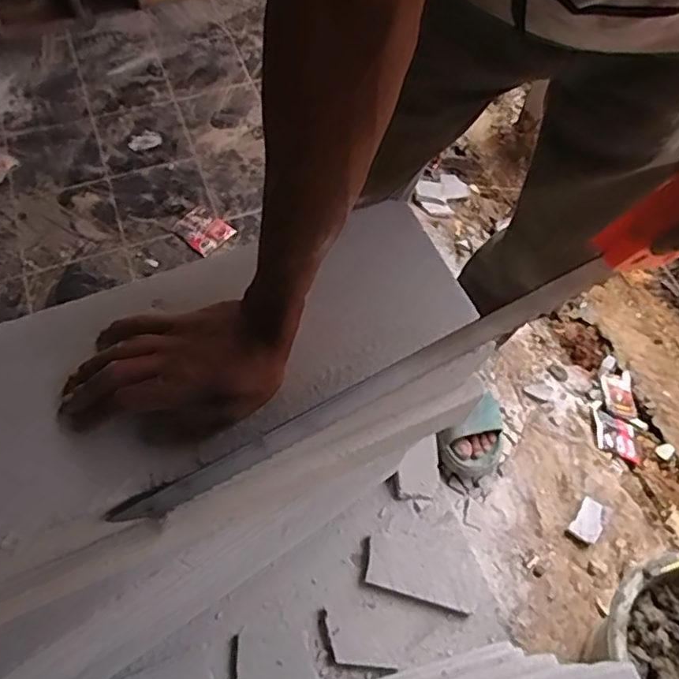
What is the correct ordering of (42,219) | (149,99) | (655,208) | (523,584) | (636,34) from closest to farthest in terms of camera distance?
(655,208), (636,34), (523,584), (42,219), (149,99)

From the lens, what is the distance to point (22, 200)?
128.6 centimetres

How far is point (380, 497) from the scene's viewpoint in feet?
3.49

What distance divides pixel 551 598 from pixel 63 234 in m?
1.12

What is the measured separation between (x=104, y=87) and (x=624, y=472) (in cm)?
143.7

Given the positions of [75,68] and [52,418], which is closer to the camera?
[52,418]

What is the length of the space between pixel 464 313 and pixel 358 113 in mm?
244

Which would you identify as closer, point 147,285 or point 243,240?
point 147,285

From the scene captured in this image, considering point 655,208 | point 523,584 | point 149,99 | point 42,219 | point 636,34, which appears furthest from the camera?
point 149,99

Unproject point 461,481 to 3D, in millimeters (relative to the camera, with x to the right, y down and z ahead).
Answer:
(210, 240, 1101)

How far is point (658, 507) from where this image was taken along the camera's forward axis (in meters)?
1.22

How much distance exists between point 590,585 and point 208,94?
1.31 metres

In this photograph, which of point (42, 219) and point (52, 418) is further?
point (42, 219)

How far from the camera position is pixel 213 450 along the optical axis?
1.603 feet

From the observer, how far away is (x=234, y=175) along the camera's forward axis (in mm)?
1335

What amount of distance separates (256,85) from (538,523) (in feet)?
3.80

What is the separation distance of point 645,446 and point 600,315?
303mm

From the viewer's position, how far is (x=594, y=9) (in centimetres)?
45.1

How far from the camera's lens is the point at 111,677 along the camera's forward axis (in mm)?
916

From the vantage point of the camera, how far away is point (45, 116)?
140.5 cm

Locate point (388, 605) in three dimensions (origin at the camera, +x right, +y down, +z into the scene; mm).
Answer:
(74, 402, 999)

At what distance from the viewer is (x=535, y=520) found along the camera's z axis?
3.673 ft

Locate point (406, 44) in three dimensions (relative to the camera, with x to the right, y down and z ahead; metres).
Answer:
(0.039, -0.170, 0.341)
